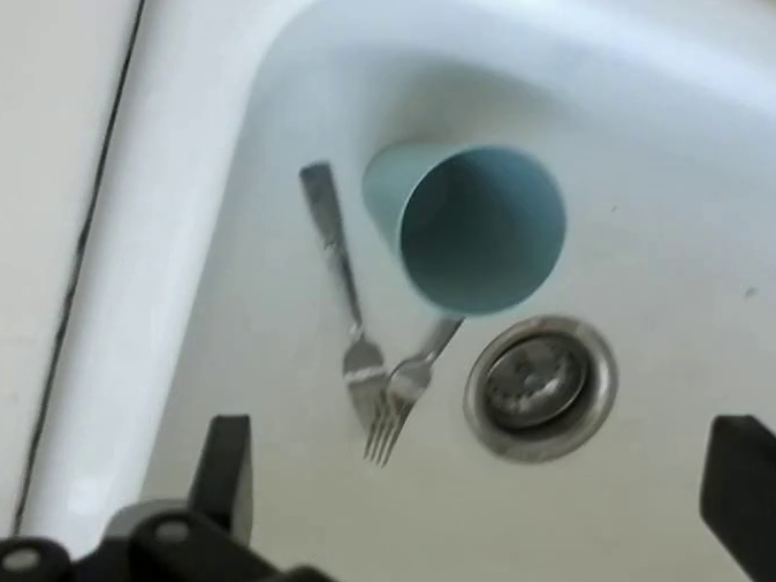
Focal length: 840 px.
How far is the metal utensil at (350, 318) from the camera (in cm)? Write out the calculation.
Real span: about 18.0 cm
Edges: (312, 164), (376, 420)
Apparent span = sqrt((376 - 312)^2 + (420 - 164)^2) = 264 px
Depth = focal length * real span / apparent span = 840 * 18.0 / 264 = 57.3 cm
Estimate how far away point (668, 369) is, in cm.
62.4
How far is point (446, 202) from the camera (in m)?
0.524
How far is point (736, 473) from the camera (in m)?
0.148
